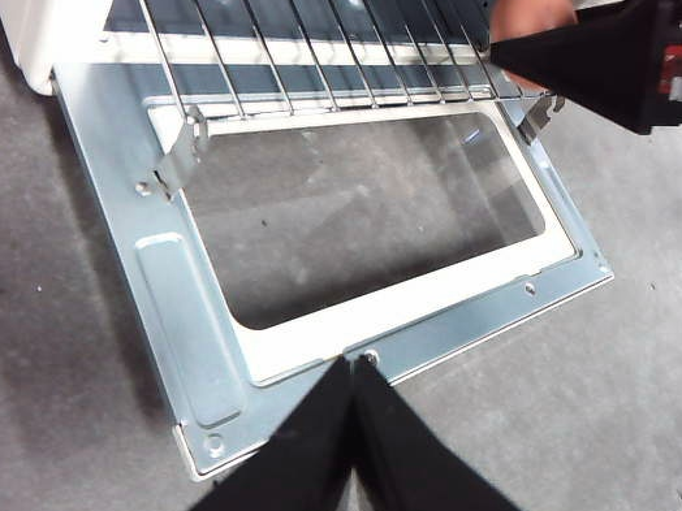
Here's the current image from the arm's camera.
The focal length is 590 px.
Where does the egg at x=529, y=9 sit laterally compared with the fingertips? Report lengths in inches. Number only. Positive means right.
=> 3.7
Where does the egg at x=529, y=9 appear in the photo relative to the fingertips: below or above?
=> Above
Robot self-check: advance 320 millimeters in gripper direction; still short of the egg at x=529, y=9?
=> No
